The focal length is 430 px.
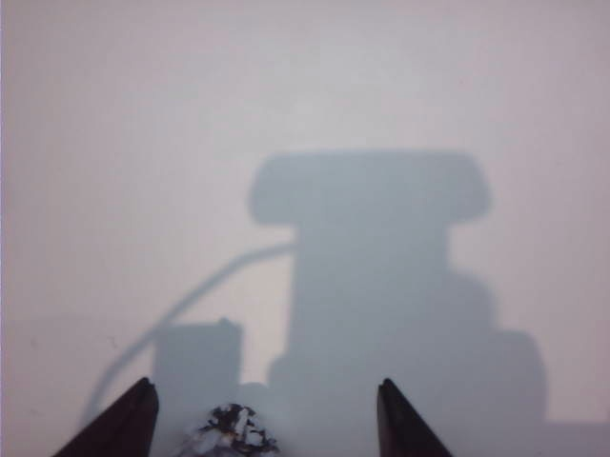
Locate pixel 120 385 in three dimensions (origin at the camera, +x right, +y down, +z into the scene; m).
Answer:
(-0.068, 0.056, 0.155)

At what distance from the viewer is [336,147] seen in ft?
0.529

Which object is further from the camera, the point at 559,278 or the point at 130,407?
the point at 559,278

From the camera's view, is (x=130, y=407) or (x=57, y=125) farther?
(x=57, y=125)

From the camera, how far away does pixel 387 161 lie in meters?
0.160

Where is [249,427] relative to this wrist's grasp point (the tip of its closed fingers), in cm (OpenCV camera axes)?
(-1.1, 2.7, 4.3)

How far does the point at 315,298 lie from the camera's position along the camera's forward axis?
0.510 ft

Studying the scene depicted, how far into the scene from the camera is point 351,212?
15.8 centimetres

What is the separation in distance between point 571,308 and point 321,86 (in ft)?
0.392

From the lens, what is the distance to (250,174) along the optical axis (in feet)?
0.530

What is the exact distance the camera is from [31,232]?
0.163 metres

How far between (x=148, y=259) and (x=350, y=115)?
0.092 meters

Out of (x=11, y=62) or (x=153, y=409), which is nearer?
(x=153, y=409)

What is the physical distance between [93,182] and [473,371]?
15.3 centimetres

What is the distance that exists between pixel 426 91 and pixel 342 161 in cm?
4.1

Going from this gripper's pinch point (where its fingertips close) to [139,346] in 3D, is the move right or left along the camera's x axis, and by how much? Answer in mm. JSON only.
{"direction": "left", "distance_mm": 52}

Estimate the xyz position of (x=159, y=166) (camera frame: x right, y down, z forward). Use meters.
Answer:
(-0.057, -0.023, 0.163)

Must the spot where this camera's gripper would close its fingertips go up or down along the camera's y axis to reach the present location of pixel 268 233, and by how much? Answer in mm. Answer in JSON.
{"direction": "up", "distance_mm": 35}

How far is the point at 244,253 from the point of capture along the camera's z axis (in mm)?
158

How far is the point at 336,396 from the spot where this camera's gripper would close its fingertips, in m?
0.062

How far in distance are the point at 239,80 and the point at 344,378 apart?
4.59 inches

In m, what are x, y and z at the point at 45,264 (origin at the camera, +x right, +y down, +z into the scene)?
(-0.098, 0.014, 0.161)

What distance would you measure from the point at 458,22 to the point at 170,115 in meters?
0.115

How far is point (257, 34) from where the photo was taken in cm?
16.7

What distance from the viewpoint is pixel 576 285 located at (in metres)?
0.152
